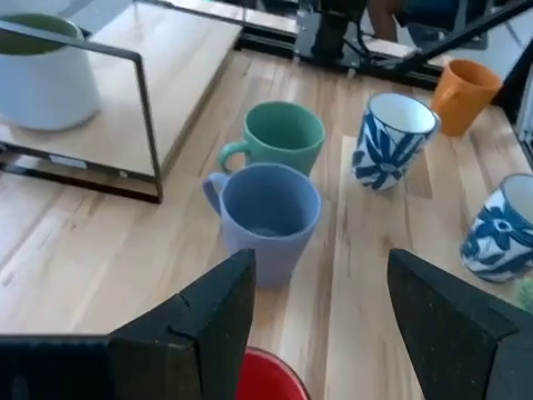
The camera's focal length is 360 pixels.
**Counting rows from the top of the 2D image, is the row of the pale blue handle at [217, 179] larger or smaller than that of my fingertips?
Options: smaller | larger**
smaller

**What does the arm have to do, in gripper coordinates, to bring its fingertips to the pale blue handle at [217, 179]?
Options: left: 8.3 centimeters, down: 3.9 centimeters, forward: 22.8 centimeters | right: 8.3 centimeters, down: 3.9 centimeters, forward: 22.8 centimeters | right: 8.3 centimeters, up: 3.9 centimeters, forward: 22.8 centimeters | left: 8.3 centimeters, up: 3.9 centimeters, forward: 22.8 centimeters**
left: 8.3 centimeters, down: 3.9 centimeters, forward: 22.8 centimeters

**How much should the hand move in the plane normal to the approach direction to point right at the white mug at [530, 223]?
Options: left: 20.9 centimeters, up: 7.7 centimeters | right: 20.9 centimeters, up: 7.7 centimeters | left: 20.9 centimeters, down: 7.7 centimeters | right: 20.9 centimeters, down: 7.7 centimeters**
right: 20.9 centimeters, down: 7.7 centimeters

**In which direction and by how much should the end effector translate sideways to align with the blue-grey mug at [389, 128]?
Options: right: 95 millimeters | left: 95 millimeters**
right: 95 millimeters

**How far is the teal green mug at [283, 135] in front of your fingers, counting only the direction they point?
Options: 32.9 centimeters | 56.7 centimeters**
32.9 centimeters

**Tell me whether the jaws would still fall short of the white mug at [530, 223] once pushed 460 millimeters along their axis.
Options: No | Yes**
No

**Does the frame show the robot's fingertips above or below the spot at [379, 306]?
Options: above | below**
above

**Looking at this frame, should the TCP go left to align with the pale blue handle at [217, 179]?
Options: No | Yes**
Yes

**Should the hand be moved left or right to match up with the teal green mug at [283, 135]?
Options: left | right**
left

